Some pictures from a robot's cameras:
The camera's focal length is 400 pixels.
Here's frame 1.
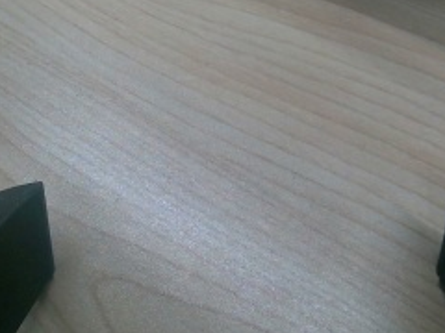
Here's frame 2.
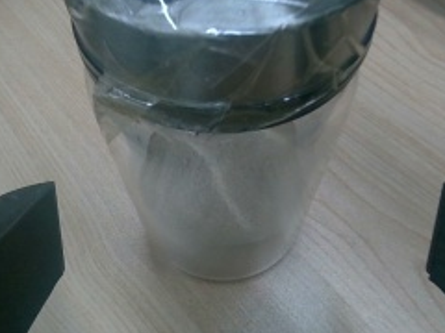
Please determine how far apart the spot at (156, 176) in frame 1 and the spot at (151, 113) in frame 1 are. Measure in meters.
0.019 meters
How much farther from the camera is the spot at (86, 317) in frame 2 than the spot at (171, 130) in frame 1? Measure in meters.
0.020 meters
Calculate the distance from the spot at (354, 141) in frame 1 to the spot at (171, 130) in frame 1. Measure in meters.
0.046 meters
